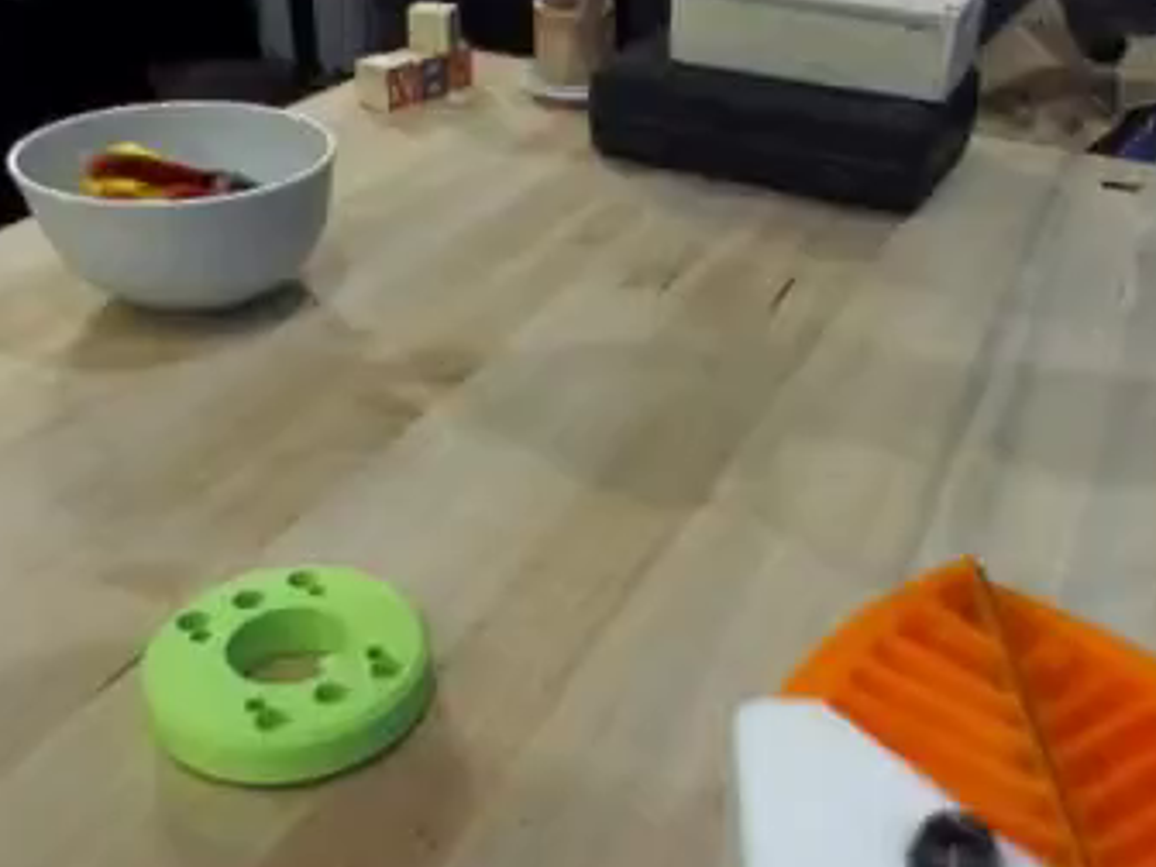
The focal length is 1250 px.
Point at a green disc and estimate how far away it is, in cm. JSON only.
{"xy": [290, 658], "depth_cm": 41.8}
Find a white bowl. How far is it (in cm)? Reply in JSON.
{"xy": [184, 252], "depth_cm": 57.6}
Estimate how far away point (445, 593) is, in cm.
45.8
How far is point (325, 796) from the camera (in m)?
0.38
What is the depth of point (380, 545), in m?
0.48
